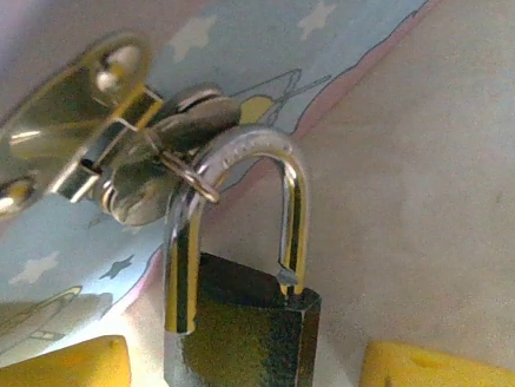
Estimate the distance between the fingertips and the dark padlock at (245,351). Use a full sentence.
Right now, the dark padlock at (245,351) is 10 millimeters from the gripper tips.
